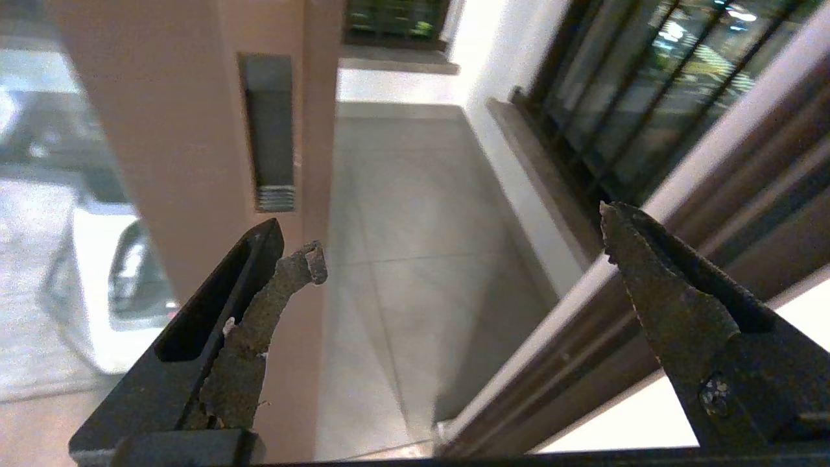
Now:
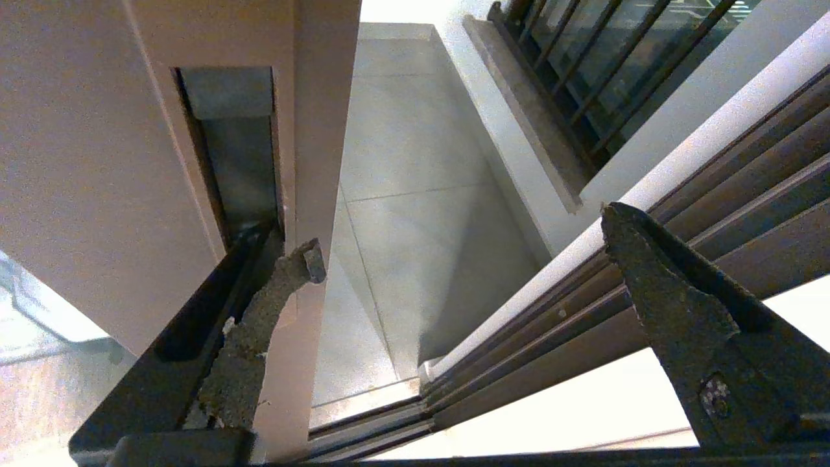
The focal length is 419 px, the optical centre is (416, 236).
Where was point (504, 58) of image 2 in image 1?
[524, 135]
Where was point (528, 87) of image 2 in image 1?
[546, 161]
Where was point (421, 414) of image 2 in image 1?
out of view
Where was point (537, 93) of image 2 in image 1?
[555, 166]
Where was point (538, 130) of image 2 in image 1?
[556, 199]
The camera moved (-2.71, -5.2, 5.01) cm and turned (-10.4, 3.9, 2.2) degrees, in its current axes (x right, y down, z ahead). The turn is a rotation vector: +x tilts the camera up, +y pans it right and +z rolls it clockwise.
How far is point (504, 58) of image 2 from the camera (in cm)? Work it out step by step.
Same point in image 1: (524, 135)
Lens distortion: small
With the camera's turn undone = (524, 135) rotated by (10.4, -3.9, -2.2) degrees = (494, 48)
Shift in x = 494 - 504 = -10 px
Pixels from centre = 494 - 416 = 78 px
Depth = (focal length * move right - pixels from centre * move ahead) / shift = (419 * (-2.71) - 78 * 5.01) / (-10) = (-1135.49 - 390.78) / (-10) = -1526.27 / (-10) = 152.6 cm
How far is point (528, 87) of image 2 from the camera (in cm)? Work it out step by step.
Same point in image 1: (546, 161)
Lens distortion: small
With the camera's turn undone = (546, 161) rotated by (10.4, -3.9, -2.2) degrees = (517, 77)
Shift in x = 517 - 528 = -11 px
Pixels from centre = 517 - 416 = 101 px
Depth = (focal length * move right - pixels from centre * move ahead) / shift = (419 * (-2.71) - 101 * 5.01) / (-11) = (-1135.49 - 506.01) / (-11) = -1641.5 / (-11) = 149.2 cm
